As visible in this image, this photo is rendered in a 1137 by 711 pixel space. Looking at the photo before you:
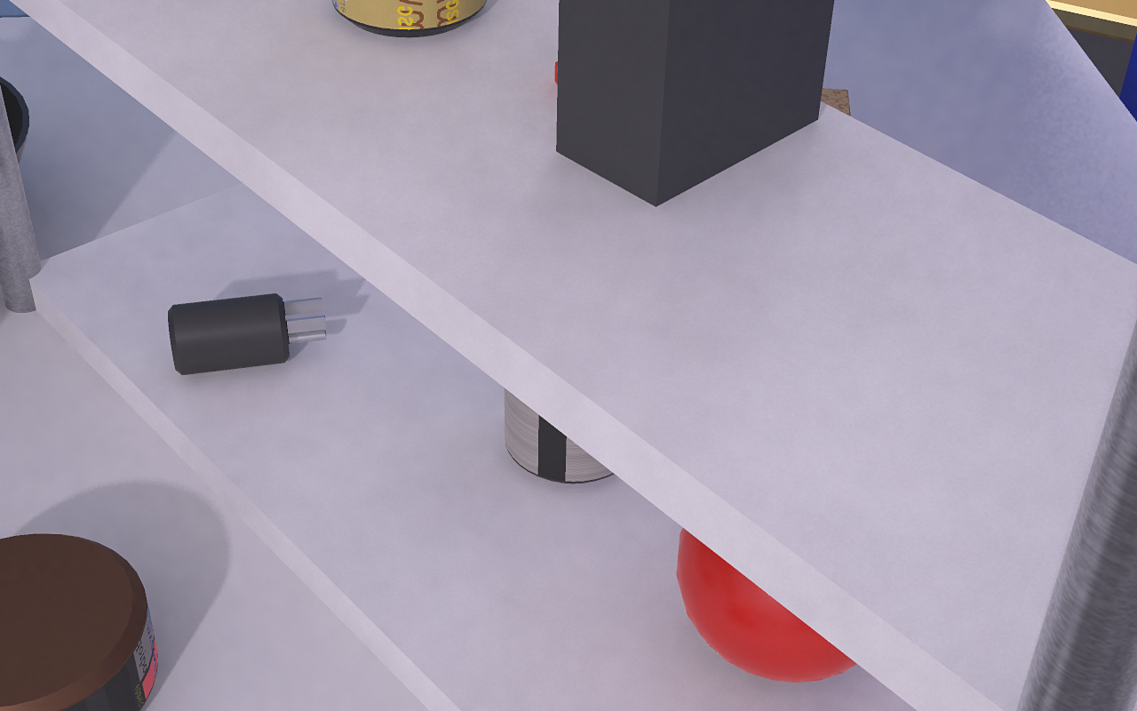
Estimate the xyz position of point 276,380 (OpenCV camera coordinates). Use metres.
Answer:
(-0.120, 0.010, 0.648)

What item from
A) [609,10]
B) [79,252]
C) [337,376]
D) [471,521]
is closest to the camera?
[609,10]

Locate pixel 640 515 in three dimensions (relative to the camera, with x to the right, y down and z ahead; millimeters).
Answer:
(27, 60, 590)

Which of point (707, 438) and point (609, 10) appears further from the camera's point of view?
point (609, 10)

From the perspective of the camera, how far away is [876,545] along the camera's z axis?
341mm

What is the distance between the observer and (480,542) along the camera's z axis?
0.58 meters

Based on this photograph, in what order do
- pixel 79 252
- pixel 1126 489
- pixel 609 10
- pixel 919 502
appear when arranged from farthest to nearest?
pixel 79 252 → pixel 609 10 → pixel 919 502 → pixel 1126 489

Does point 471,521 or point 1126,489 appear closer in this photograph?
point 1126,489

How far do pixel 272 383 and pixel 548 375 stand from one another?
284mm

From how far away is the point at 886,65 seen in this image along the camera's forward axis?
2.992ft

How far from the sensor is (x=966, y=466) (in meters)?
0.36

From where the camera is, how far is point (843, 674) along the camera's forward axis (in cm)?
53.2

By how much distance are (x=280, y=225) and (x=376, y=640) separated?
0.841 ft

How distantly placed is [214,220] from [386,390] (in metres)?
0.15

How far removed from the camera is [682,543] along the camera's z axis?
0.52m

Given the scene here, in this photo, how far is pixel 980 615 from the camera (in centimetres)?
32.6

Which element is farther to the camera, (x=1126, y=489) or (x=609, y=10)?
(x=609, y=10)

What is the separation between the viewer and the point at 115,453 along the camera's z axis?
0.64m

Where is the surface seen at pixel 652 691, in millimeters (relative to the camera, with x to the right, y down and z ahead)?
(28, 112, 525)

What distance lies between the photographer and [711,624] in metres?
0.50

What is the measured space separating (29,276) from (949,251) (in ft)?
1.43

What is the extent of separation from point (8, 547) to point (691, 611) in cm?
23.8

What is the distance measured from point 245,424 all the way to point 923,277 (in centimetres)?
30.8
